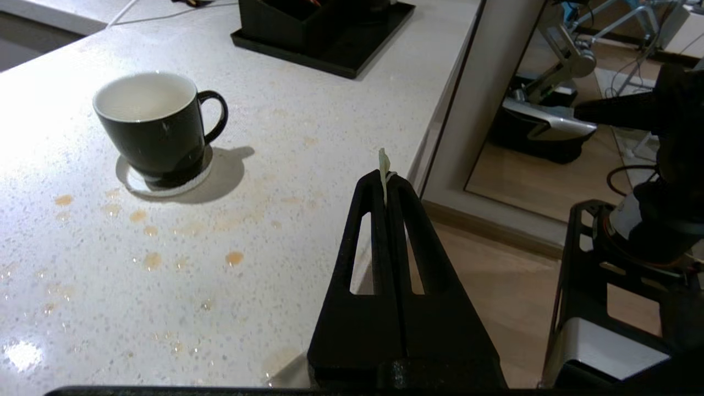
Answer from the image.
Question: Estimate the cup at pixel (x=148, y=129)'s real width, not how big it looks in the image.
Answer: 11.2 cm

